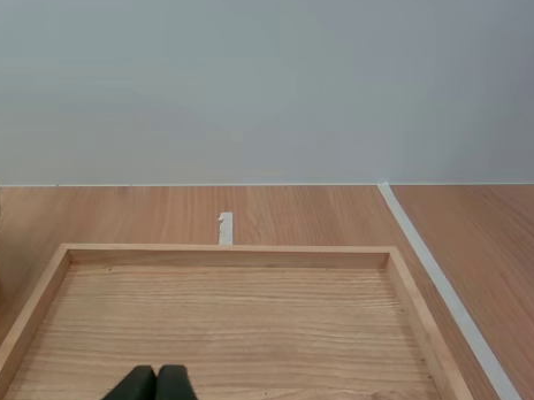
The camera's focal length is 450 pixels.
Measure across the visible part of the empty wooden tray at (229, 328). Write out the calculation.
Physical span ≈ 26.2 cm
Opposite edges: (2, 342), (452, 356)
Span in pixels = sqrt((452 - 2)^2 + (356 - 342)^2) = 450 px
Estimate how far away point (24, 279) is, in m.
0.36
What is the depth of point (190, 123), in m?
0.44
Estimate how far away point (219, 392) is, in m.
0.25
